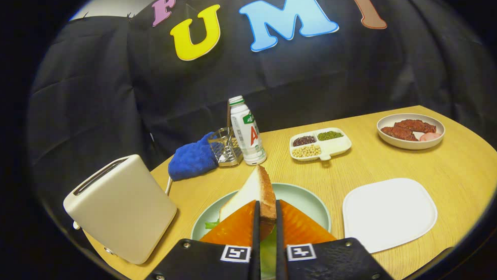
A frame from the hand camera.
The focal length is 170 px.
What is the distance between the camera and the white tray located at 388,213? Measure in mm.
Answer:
~156 mm
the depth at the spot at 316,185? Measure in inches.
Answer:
~11.5 in
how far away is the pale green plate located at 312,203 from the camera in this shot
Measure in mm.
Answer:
~210 mm
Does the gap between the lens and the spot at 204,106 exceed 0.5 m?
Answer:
yes
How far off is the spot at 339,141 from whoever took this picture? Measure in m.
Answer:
~0.402 m
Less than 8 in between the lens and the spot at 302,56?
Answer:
no
